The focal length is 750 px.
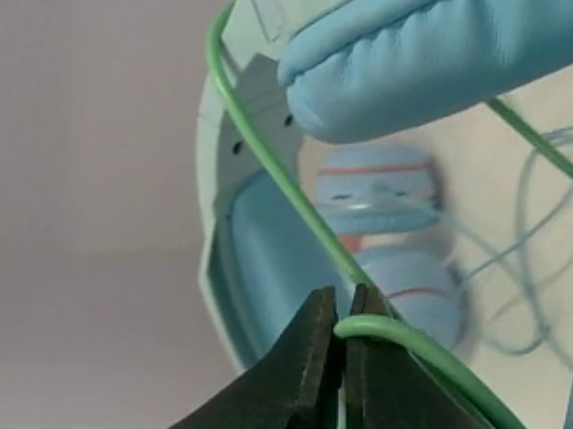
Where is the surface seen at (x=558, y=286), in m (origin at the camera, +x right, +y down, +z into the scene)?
(0.138, 0.036, 0.365)

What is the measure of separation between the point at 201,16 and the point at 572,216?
1.195 feet

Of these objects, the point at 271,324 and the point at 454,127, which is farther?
the point at 454,127

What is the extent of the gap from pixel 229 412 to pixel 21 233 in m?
0.727

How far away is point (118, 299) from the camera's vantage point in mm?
794

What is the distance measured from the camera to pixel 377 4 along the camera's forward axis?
0.386ft

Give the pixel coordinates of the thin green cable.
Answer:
(278, 180)

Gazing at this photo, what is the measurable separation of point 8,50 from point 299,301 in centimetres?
47.5

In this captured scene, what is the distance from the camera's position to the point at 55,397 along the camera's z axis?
0.711 metres

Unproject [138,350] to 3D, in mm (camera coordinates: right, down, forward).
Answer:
(-144, 135, 761)

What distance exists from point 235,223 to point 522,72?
0.104 m

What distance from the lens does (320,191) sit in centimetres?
46.7

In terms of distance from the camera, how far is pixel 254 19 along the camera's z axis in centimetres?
15.8

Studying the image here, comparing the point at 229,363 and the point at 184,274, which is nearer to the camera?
the point at 229,363

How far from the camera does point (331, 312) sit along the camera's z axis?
0.423 feet

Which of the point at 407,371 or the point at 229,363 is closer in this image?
the point at 407,371

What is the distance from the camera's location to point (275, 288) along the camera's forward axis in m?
0.205

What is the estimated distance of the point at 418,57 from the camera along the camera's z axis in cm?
11.7
